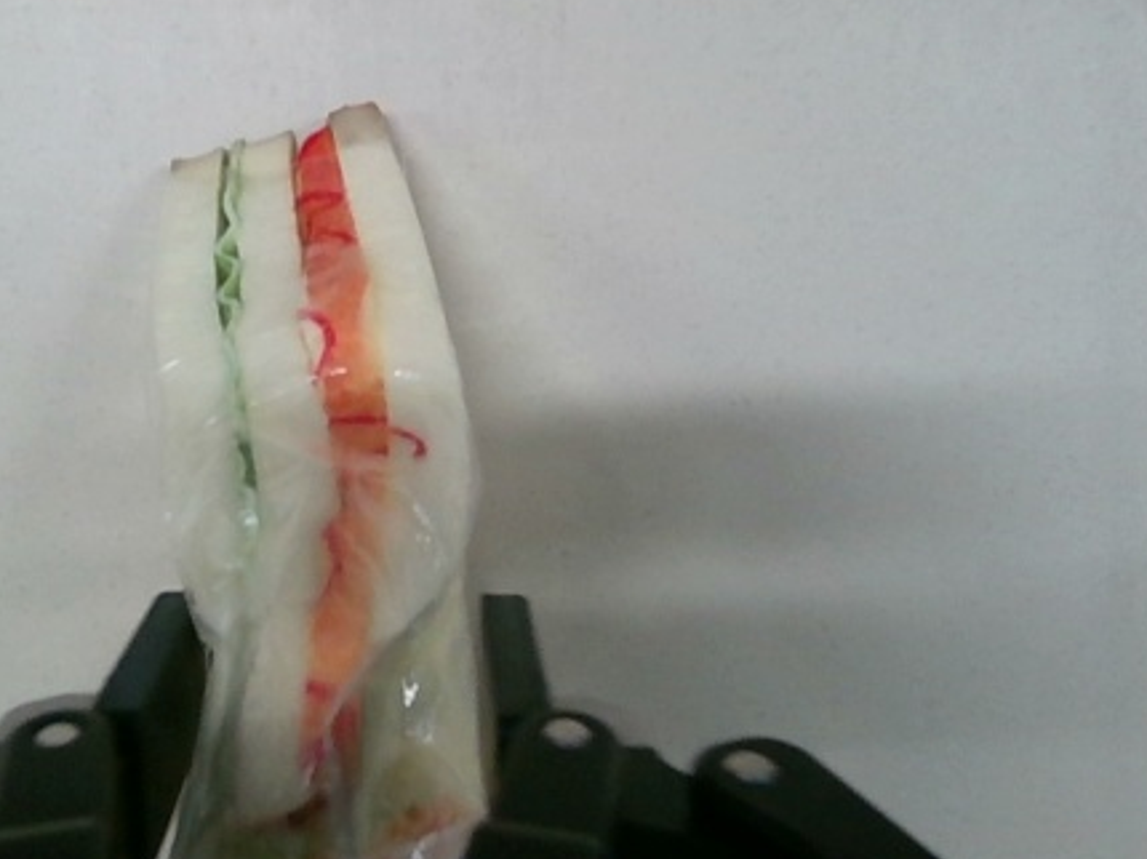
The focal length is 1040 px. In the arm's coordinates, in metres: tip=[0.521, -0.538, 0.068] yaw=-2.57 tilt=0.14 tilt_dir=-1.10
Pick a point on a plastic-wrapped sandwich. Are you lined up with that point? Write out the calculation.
Plastic-wrapped sandwich: at (318, 465)
Spot straight below the gripper: (346, 643)
Offset right in the picture ≈ -0.002 m
Offset up in the picture ≈ 0.031 m
Picture right, in the arm's axes = (cos(yaw), sin(yaw)) = (cos(-2.57), sin(-2.57)) = (-0.841, -0.541)
Picture up, in the arm's axes = (-sin(yaw), cos(yaw)) = (0.541, -0.841)
Move = offset right * picture right + offset up * picture up = -0.002 * (-0.841, -0.541) + 0.031 * (0.541, -0.841) = (0.018, -0.025) m
New position = tip + move = (0.521, -0.538) + (0.018, -0.025) = (0.539, -0.563) m
Distance to move = sqrt(0.018^2 + (-0.025)^2) = 0.031 m
Lined up (within 0.02 m)? 0.031 >= 0.02, so no
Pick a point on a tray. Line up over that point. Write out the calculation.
Tray: at (838, 206)
Spot straight below the gripper: (346, 643)
Offset right in the picture ≈ 0.103 m
Offset up in the picture ≈ 0.073 m
Picture right, in the arm's axes = (cos(yaw), sin(yaw)) = (cos(-2.57), sin(-2.57)) = (-0.841, -0.541)
Picture up, in the arm's axes = (-sin(yaw), cos(yaw)) = (0.541, -0.841)
Move = offset right * picture right + offset up * picture up = 0.103 * (-0.841, -0.541) + 0.073 * (0.541, -0.841) = (-0.047, -0.117) m
New position = tip + move = (0.521, -0.538) + (-0.047, -0.117) = (0.474, -0.655) m
Distance to move = sqrt((-0.047)^2 + (-0.117)^2) = 0.126 m
Lined up before moving (within 0.02 m)? 0.126 >= 0.02, so no
